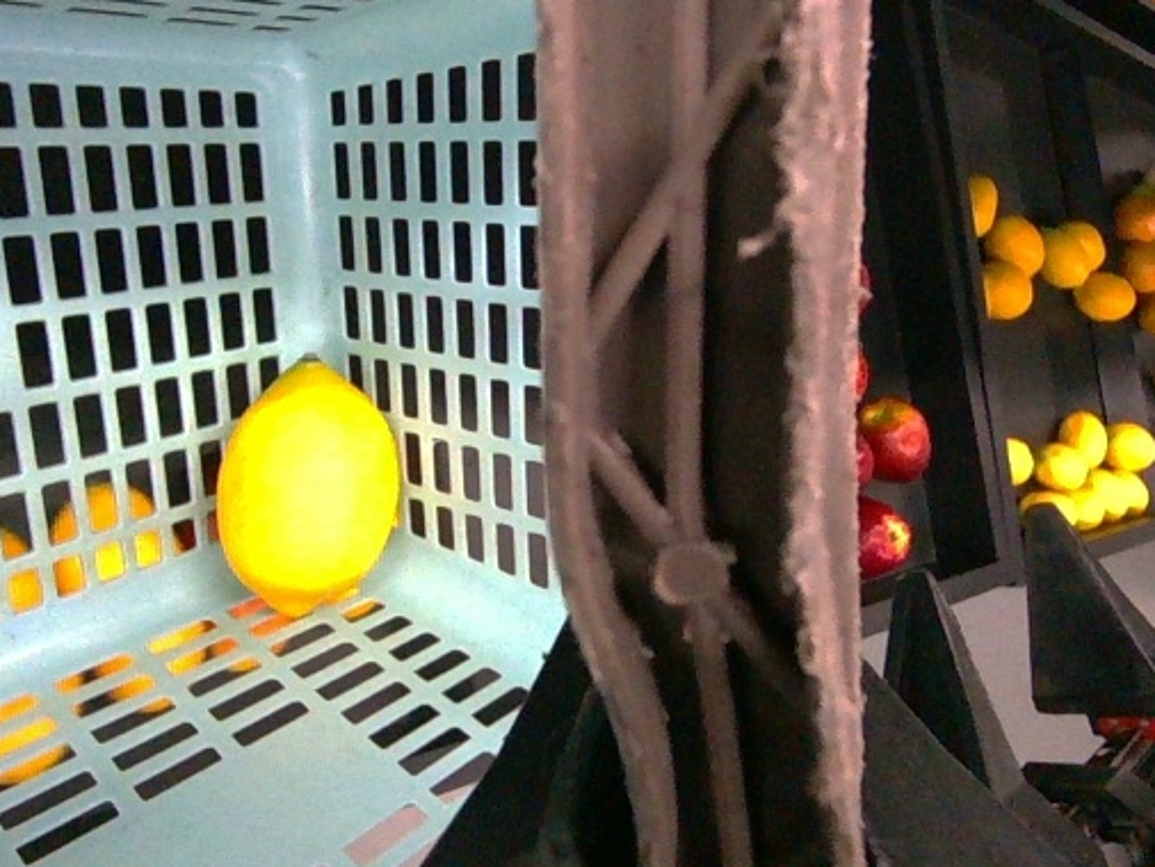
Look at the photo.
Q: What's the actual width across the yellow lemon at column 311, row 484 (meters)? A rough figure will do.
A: Just about 0.07 m.
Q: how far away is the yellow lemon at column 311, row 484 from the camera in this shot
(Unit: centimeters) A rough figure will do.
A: 32 cm.
